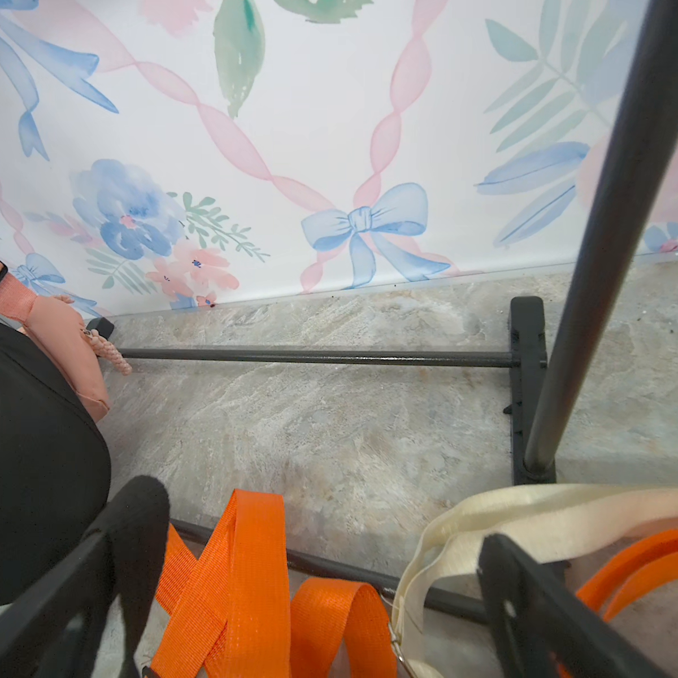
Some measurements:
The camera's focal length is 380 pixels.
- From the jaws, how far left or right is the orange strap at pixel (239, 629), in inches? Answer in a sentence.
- The off-center distance of the orange strap at pixel (239, 629) from the gripper centerline is 1.6 inches left.
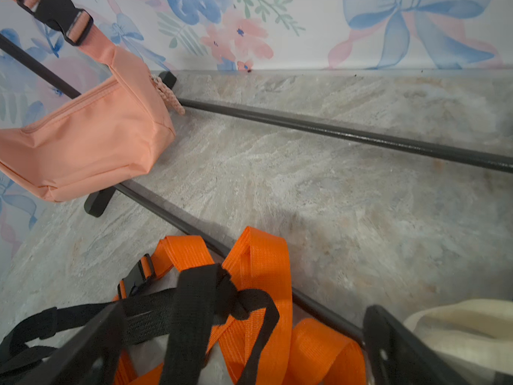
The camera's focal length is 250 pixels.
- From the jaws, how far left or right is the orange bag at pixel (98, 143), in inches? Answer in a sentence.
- The off-center distance of the orange bag at pixel (98, 143) from the gripper centerline is 9.6 inches left.
